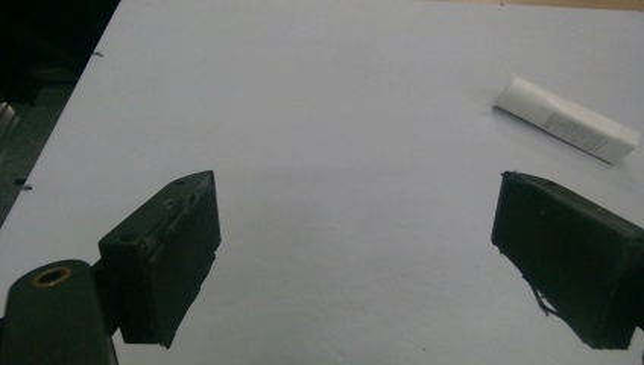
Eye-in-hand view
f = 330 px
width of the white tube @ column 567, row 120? 2.5 centimetres.
